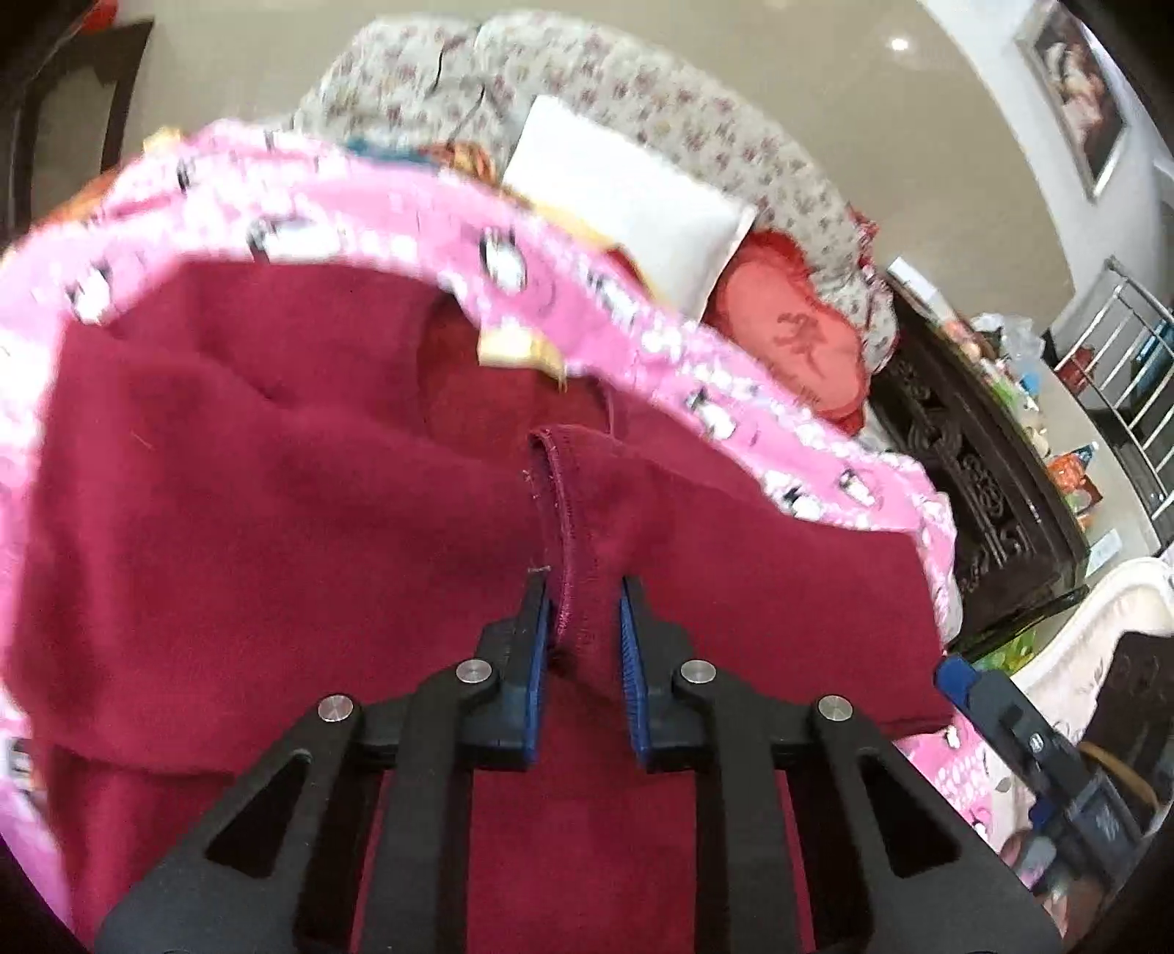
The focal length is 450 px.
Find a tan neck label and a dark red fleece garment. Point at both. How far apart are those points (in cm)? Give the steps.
Tan neck label: pixel (514, 349), depth ~ 19.9 cm
Dark red fleece garment: pixel (294, 514), depth ~ 11.5 cm
Offset in the image plane ~ 8.9 cm
Depth offset = 19.9 - 11.5 = 8.4 cm
Distance = sqrt(offset in the image plane**2 + depth offset**2) = sqrt(8.9**2 + 8.4**2) = 12.2 cm
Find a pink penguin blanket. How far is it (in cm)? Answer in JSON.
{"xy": [412, 221], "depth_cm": 21.3}
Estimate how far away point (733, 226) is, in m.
0.65
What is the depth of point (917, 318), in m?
0.96
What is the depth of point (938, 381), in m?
0.90
